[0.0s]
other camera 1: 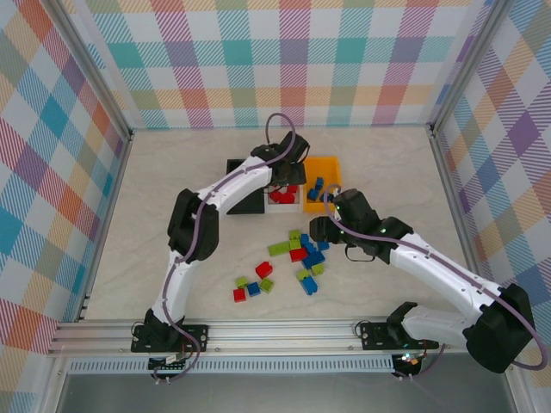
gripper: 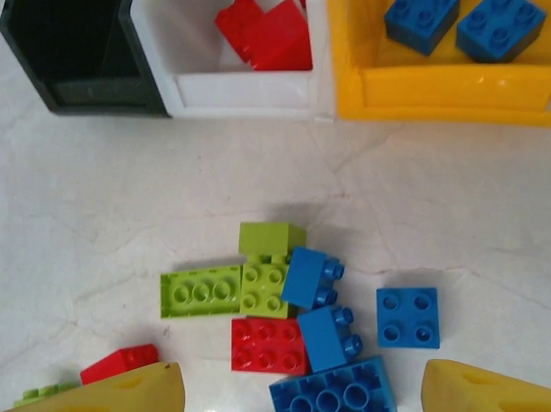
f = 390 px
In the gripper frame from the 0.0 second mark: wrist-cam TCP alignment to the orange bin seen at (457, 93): Right: 8cm, then up: 5cm.
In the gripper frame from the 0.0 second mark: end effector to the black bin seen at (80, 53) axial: 28cm.
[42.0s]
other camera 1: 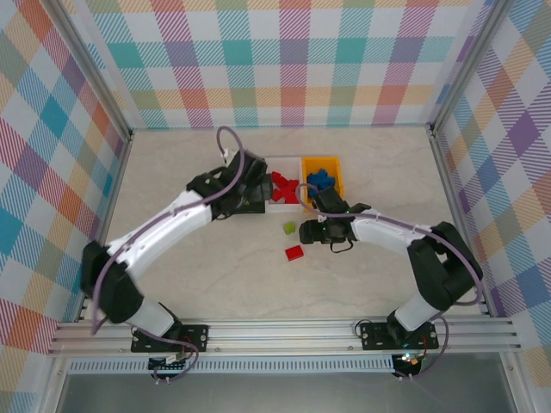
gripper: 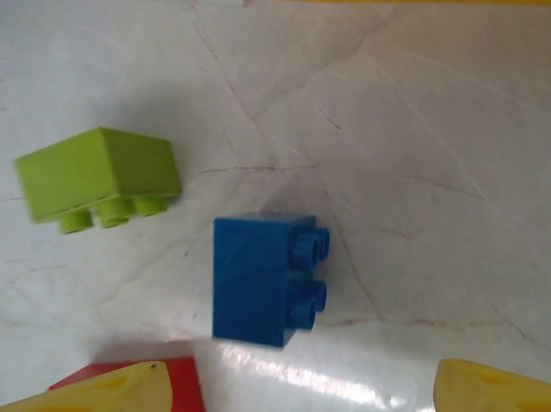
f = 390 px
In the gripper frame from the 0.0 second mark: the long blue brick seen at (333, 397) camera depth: 21cm.
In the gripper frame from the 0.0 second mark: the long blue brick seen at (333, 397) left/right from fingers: Right: 2cm.
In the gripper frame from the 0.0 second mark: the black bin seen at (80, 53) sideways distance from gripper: Left: 18cm.
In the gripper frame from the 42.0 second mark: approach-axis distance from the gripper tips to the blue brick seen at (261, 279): 1cm.
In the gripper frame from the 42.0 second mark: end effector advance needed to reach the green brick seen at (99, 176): 3cm.
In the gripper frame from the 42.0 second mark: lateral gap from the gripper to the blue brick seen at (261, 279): Left: 1cm.
